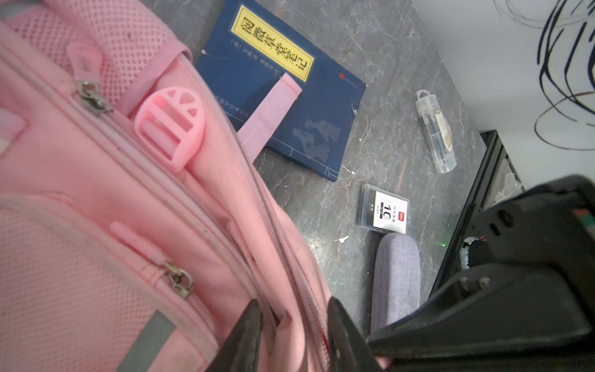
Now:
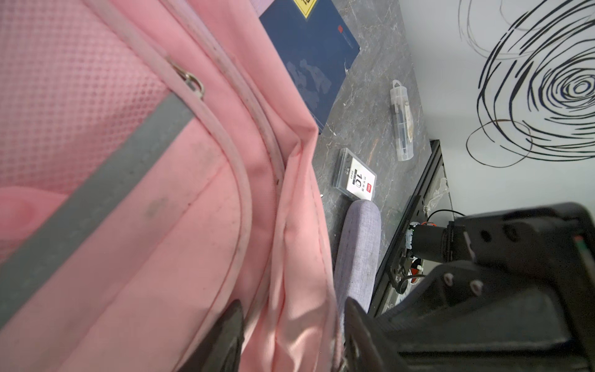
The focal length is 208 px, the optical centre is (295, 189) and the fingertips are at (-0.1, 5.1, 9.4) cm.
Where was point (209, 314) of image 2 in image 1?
out of view
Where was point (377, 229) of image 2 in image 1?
[413, 263]
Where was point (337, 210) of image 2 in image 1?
[366, 247]
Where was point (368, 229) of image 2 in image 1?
[401, 267]
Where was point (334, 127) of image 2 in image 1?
[352, 166]
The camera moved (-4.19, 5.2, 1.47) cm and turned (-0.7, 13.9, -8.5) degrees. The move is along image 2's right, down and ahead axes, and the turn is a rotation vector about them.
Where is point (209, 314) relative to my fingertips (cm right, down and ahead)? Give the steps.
In image 1: out of view, so can't triangulate
Depth by eye ≈ 8.6 cm
Right of the camera ≈ -3.6 cm
Down from the camera ≈ 4.8 cm
From the fingertips = (right, down, depth) − fingertips = (-3.6, 4.8, 8.6) − (-0.1, 5.1, 9.4) = (-3.5, -0.3, -0.8) cm
Between the fingers? maybe
